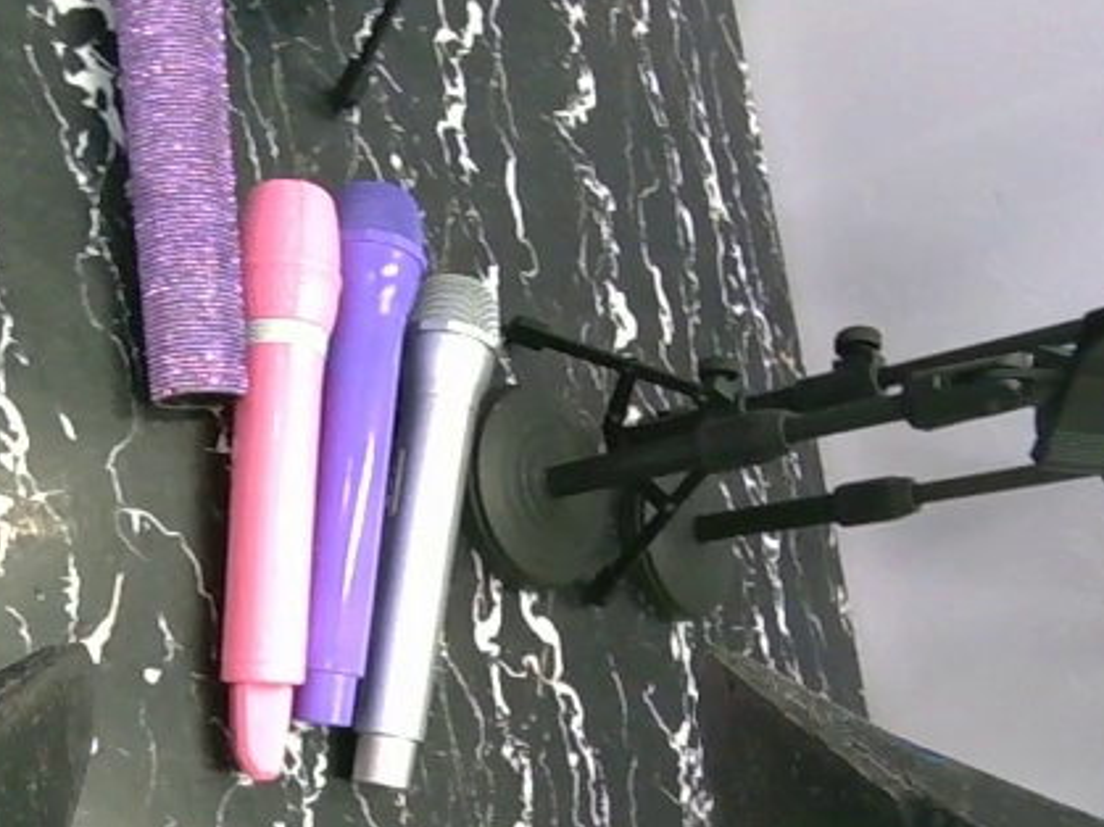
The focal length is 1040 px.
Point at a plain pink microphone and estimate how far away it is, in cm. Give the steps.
Location: (288, 222)
Edge pixels: (267, 778), (293, 183)
Apparent size = sqrt((293 - 267)^2 + (778 - 183)^2) = 596 px
Physical size: about 23.3 cm
Depth = focal length * physical size / apparent size = 1040 * 23.3 / 596 = 40.7 cm
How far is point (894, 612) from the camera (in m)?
0.829
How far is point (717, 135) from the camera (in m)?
0.779
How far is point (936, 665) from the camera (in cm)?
81.4
